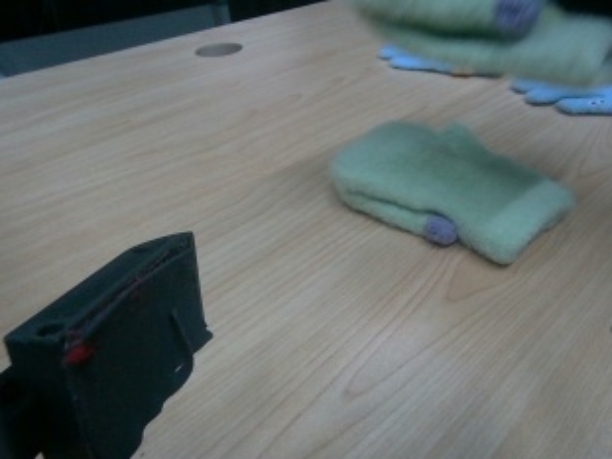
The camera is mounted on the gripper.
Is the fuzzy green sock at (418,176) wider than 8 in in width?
Nope
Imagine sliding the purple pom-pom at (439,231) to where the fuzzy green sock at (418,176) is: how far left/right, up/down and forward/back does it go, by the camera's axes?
0.3 in left / 1.1 in up / 0.5 in forward
